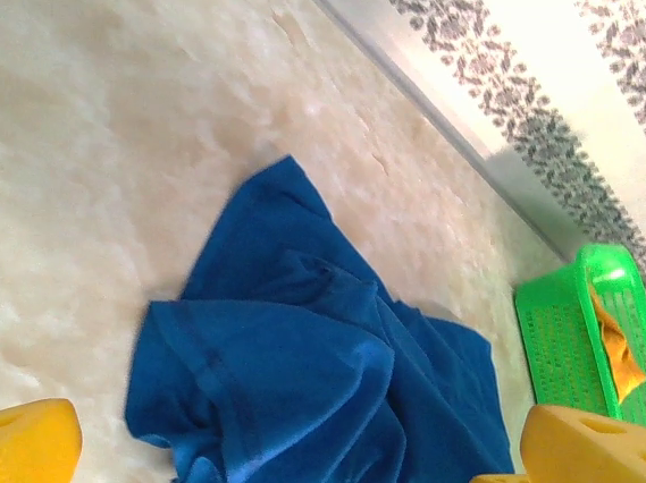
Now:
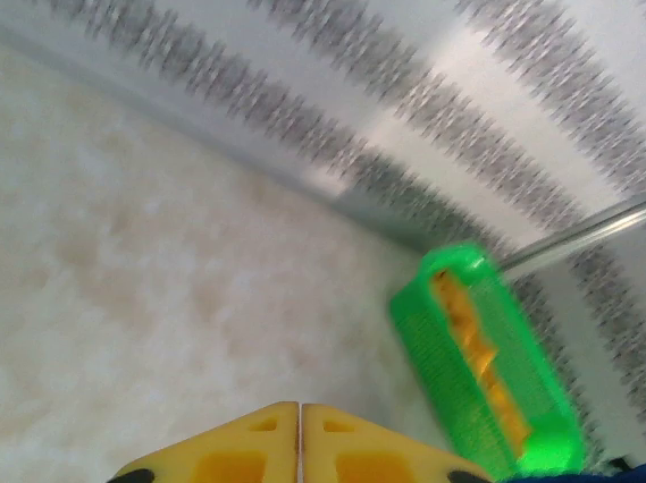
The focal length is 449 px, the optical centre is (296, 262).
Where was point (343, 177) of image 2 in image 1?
[507, 132]
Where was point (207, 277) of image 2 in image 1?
[352, 204]
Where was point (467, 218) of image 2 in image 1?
[620, 219]
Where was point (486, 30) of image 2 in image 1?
out of view
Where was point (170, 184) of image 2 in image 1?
[333, 90]
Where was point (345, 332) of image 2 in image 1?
[472, 308]
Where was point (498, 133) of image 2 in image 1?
out of view
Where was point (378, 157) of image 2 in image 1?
[556, 119]
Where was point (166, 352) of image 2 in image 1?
hidden
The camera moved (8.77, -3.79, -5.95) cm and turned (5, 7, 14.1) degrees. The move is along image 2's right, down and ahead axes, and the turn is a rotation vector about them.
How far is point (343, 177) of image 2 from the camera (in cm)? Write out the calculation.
Same point in image 1: (507, 132)
Lens distortion: small
Without the rotation = (507, 132) rotated by (-5, -7, -14.1) degrees = (409, 140)
Disparity in x = 409 - 343 = 66 px
Pixels from centre = 409 - 296 = 113 px
Depth = (focal length * move right - pixels from centre * move ahead) / disparity = (449 * 8.77 - 113 * (-5.95)) / 66 = (3937.73 - (-672.35)) / 66 = 4610.08 / 66 = 69.8 cm
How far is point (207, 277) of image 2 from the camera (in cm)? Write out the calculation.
Same point in image 1: (352, 204)
Lens distortion: small
Without the rotation = (352, 204) rotated by (-5, -7, -14.1) degrees = (286, 238)
Disparity in x = 286 - 207 = 79 px
Pixels from centre = 286 - 296 = -10 px
Depth = (focal length * move right - pixels from centre * move ahead) / disparity = (449 * 8.77 - (-10) * (-5.95)) / 79 = (3937.73 - 59.5) / 79 = 3878.23 / 79 = 49.1 cm
